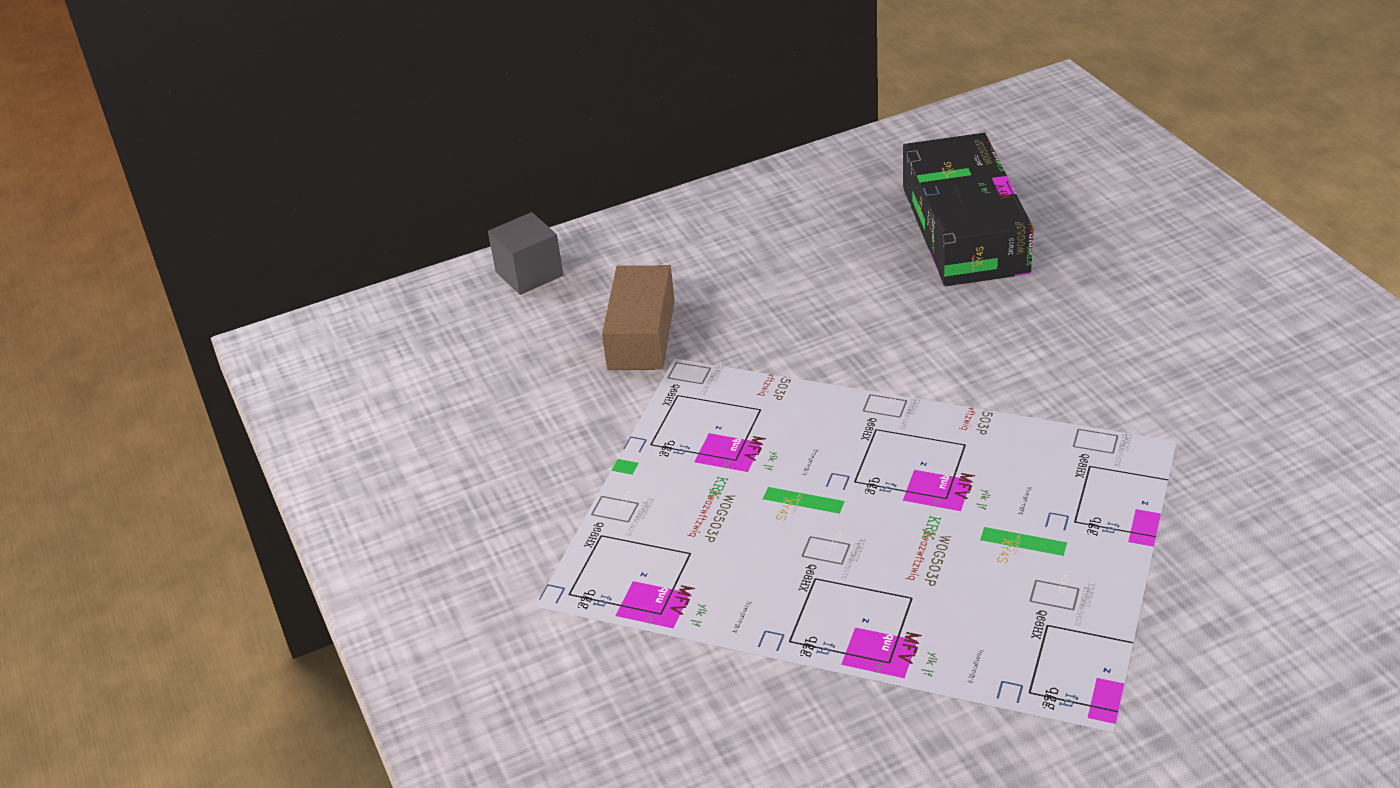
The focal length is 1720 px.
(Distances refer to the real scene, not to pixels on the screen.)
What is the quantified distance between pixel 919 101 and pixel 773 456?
1.544m

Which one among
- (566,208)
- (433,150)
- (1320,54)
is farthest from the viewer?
(1320,54)

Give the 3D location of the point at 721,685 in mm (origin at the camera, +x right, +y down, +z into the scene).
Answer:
(11, 143, 846)

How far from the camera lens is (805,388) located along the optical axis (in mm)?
1012

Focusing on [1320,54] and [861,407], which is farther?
[1320,54]

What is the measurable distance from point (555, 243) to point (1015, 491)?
34.5cm

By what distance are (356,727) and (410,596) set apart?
0.779 meters

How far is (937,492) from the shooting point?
3.074 ft

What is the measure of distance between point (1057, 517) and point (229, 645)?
106.8 cm

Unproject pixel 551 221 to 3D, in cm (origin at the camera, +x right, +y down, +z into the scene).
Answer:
(-13.3, -15.4, 154.4)

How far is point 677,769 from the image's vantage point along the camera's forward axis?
2.654ft

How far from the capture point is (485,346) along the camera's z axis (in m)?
1.067

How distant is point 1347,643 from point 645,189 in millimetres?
874

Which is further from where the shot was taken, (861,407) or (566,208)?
(566,208)

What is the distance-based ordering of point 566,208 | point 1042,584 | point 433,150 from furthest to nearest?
1. point 566,208
2. point 433,150
3. point 1042,584

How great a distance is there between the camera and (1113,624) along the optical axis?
2.808 feet

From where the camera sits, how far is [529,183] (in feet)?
4.957

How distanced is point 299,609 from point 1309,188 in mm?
1355

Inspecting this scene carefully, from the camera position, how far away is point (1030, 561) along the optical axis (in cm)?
89.3

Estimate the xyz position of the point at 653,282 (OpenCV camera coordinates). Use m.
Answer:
(-0.028, -0.068, 1.055)

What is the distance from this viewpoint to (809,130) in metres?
1.612

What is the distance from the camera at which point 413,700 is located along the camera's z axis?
0.854 meters
